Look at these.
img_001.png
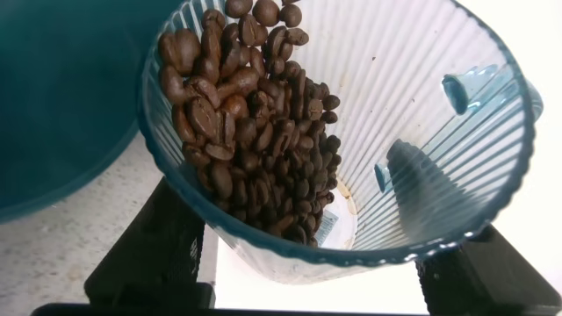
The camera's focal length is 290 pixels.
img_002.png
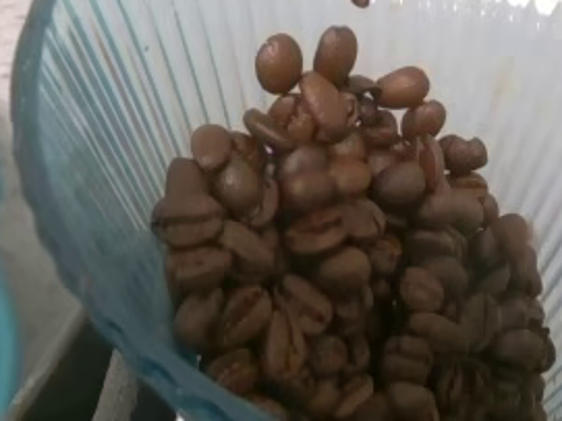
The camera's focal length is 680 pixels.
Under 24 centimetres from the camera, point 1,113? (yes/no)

no

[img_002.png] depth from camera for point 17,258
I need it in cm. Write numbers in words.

thirty-one centimetres

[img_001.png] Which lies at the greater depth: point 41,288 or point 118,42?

point 41,288

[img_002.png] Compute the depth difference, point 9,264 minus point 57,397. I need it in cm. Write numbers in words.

twenty-two centimetres

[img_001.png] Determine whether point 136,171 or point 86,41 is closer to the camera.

point 86,41

